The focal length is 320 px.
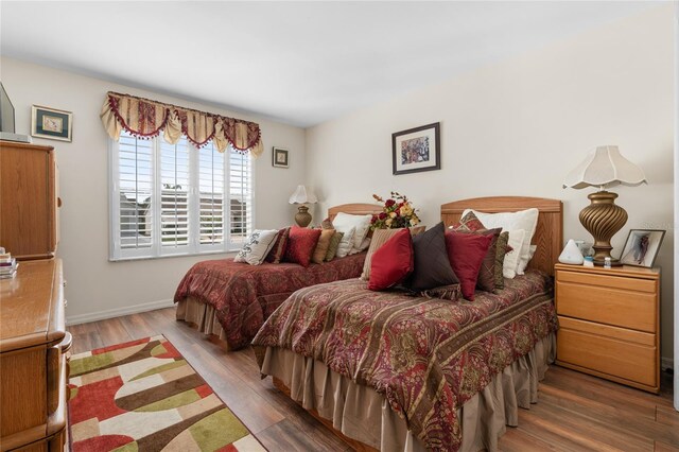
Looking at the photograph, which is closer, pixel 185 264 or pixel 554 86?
pixel 554 86

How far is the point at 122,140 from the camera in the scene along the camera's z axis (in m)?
3.56

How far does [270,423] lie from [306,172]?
4073mm

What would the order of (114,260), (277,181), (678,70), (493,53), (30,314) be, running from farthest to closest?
1. (277,181)
2. (114,260)
3. (493,53)
4. (678,70)
5. (30,314)

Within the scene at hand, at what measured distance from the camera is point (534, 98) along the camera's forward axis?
9.27 feet

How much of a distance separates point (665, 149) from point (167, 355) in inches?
156

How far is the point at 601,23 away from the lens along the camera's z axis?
2457 mm

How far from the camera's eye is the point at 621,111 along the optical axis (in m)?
2.39

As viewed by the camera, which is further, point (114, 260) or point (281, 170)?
point (281, 170)

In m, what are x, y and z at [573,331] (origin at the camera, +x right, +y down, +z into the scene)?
(1.62, 0.73, 2.23)

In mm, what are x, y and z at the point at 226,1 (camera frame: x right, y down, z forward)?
(-763, -1516, 2166)

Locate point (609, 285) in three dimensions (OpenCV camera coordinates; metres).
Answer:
(1.76, 0.39, 2.09)

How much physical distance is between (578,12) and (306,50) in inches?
81.7

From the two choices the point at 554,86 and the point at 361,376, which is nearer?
the point at 361,376

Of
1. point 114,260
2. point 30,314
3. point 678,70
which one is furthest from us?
point 114,260

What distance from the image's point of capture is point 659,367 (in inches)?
76.7

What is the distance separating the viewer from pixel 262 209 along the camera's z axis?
4754 mm

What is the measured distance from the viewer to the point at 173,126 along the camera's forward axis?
3.80 m

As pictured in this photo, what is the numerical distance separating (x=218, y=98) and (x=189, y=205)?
136cm

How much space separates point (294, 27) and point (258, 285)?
2.11 m

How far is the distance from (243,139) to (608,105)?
12.8 feet

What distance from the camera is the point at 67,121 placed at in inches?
127

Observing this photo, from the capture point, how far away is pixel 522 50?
2.83 m
